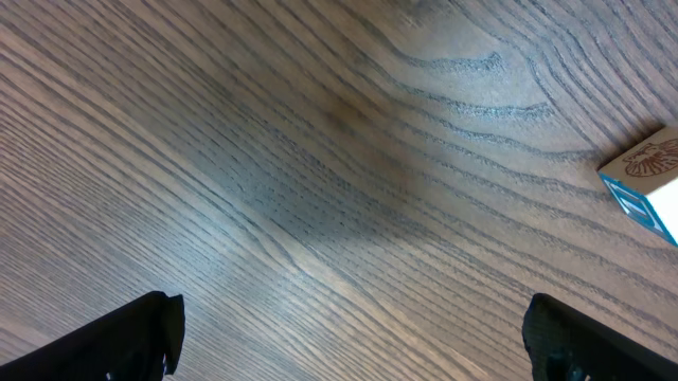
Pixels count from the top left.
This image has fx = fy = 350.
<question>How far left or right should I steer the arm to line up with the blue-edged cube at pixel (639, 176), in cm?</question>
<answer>11.5 to the right</answer>
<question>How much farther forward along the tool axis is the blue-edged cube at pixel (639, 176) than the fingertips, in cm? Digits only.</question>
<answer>4.8</answer>
